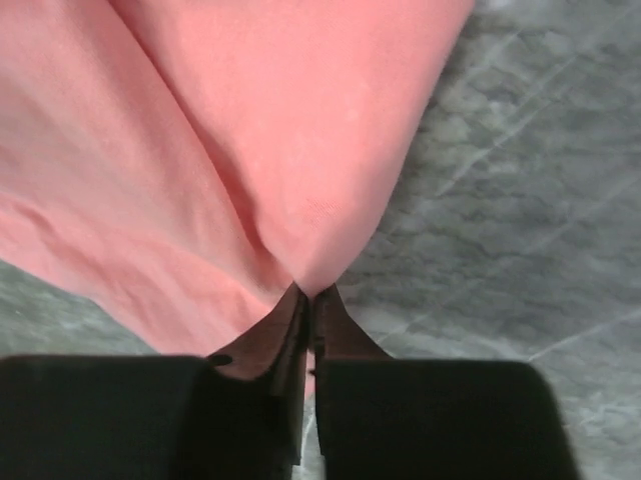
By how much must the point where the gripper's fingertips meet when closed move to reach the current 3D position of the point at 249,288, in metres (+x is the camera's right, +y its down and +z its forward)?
(-0.026, 0.002, 0.009)

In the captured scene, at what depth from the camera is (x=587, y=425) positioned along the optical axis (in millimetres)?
158

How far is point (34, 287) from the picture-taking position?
23.3cm

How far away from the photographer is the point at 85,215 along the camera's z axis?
0.570 ft

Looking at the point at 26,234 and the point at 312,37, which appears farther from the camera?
the point at 26,234

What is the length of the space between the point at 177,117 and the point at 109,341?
0.173m

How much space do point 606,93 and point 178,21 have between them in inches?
4.73

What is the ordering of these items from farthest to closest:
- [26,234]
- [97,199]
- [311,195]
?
[26,234] > [97,199] > [311,195]

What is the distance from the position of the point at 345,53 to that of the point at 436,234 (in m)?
0.064

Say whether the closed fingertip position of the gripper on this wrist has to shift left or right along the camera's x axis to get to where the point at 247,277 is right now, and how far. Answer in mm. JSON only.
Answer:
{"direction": "left", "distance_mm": 26}

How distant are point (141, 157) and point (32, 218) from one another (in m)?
0.099

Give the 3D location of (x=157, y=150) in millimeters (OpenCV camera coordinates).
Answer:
(-57, -29, 131)

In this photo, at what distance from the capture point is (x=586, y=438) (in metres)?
0.162

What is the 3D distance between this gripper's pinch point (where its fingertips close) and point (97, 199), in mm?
98

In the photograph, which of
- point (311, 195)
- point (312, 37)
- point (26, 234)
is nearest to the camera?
point (312, 37)

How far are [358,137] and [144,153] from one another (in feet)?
0.235

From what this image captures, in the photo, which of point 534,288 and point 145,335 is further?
point 145,335

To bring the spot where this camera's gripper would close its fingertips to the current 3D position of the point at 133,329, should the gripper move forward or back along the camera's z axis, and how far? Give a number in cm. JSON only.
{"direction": "forward", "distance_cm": 5.7}

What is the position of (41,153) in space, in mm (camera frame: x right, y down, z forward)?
(-115, -34, 156)

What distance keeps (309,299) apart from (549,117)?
0.085 metres

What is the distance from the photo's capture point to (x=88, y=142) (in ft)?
0.440

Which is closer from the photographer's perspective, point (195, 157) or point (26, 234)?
point (195, 157)

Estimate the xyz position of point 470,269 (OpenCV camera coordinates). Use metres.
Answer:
(0.049, 0.011, 0.136)

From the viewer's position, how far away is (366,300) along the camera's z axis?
15.8 cm

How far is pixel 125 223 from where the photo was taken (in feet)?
0.547

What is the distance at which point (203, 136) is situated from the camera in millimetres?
135

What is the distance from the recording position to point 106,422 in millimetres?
31
